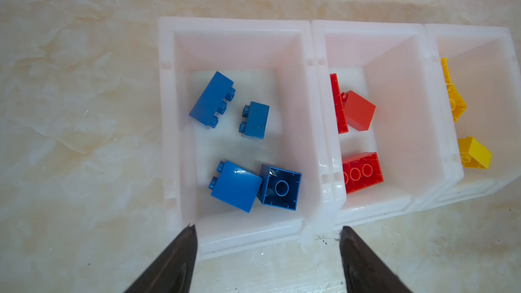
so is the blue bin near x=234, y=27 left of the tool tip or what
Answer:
yes
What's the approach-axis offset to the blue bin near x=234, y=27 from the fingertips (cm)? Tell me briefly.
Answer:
Estimated 11.1 cm.
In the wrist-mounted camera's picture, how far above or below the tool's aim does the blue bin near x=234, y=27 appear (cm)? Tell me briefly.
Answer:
Go 7.7 cm up.
